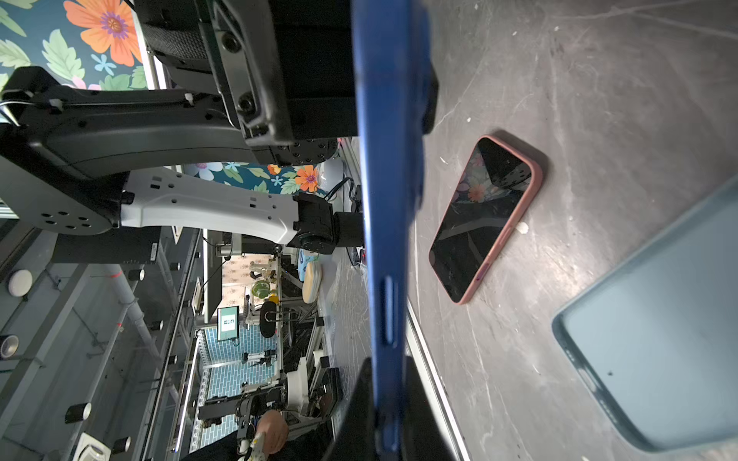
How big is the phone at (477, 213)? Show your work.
Actual size ~ 14.5 cm
Endpoints: (438, 277), (517, 150)
Size in pixels = sqrt((517 - 438)**2 + (277 - 150)**2) = 150 px
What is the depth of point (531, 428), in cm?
19.7
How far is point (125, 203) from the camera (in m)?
0.275
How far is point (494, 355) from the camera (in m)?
0.230
